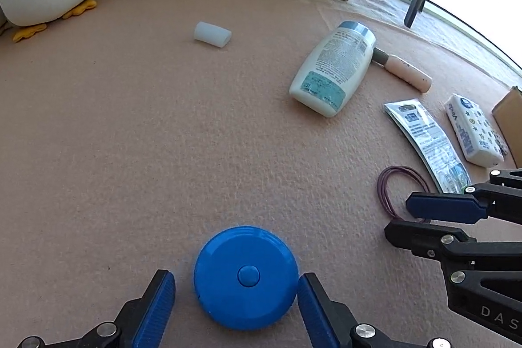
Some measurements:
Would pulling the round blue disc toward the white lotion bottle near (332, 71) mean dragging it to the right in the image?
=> Yes.
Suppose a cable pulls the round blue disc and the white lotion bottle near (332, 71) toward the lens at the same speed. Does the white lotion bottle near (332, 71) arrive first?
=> No.
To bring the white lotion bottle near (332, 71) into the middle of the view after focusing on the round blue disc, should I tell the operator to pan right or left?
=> Right.
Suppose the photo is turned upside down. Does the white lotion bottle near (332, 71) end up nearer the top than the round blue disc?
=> No.
